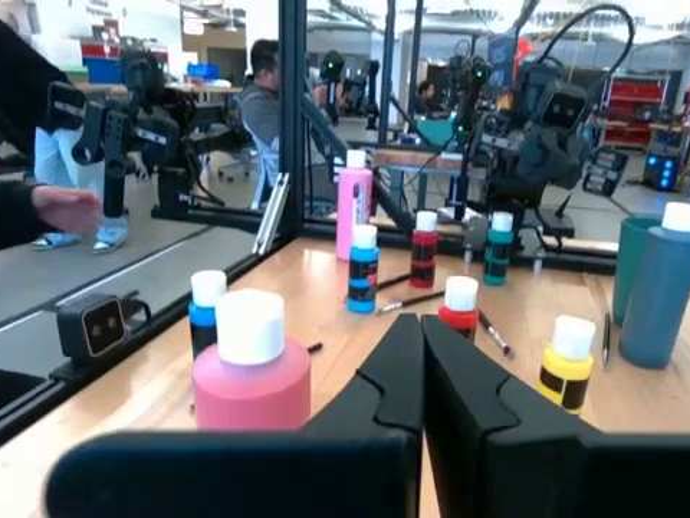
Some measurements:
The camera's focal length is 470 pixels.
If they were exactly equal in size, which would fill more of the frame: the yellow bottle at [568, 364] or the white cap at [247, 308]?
The white cap.
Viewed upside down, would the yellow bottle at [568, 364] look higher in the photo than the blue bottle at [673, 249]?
Yes.
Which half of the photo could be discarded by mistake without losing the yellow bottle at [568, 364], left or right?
Left.
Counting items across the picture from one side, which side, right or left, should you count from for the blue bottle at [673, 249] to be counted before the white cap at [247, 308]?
Right.
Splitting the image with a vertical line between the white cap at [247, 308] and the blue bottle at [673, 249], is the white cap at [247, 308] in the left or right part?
Left.
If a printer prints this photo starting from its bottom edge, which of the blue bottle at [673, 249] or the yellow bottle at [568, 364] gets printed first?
The yellow bottle.
